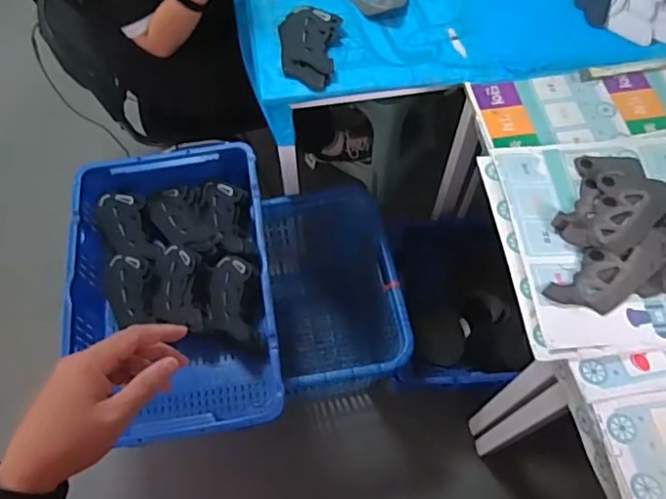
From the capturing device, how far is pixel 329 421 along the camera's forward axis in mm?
1620

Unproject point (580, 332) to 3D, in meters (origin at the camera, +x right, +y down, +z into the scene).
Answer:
(0.385, 0.130, 0.887)

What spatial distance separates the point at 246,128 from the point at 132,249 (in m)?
0.533

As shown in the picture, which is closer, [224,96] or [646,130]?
[646,130]

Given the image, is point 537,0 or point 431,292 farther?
point 431,292

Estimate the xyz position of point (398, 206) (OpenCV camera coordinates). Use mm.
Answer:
(225, -153, 1932)

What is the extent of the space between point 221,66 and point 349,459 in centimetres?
118.6

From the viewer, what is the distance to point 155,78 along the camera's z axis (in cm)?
147.1

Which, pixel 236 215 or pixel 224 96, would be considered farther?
pixel 224 96

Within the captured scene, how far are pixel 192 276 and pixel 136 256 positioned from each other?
0.154 metres

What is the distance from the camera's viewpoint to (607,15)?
1.231 metres

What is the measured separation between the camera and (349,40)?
1.214 m

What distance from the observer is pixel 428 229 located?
158.9 cm

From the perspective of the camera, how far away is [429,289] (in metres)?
1.599

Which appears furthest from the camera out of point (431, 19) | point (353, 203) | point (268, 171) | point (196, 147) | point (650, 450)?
point (268, 171)

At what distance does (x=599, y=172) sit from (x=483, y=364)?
64.6cm

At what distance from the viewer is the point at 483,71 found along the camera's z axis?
1.180 m

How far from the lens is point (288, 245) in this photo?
166.0 centimetres

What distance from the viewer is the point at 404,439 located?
1.609 m

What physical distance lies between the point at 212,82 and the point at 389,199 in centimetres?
70.7

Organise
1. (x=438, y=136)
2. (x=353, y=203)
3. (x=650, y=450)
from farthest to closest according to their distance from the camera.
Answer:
(x=438, y=136) > (x=353, y=203) > (x=650, y=450)

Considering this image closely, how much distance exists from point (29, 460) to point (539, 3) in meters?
1.357

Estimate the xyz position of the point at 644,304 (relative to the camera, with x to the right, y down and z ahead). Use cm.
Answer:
(49.6, 8.8, 91.5)
